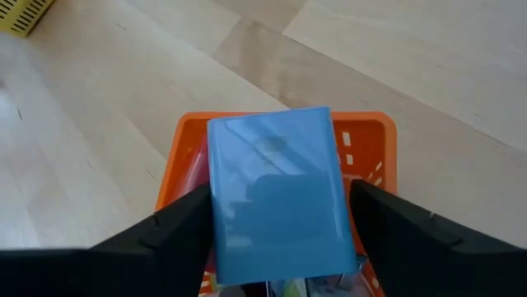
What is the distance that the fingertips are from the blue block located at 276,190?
~24 millimetres
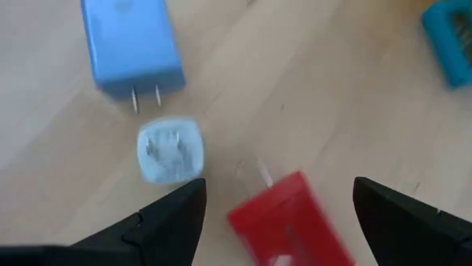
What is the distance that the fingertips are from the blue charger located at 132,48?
~108 millimetres
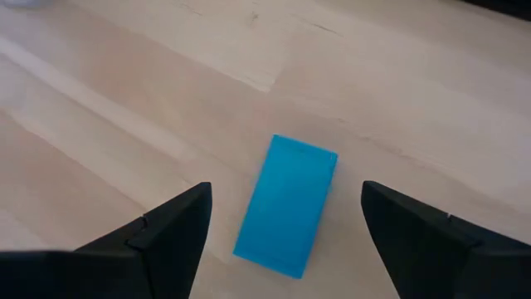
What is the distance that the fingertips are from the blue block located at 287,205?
~22 millimetres
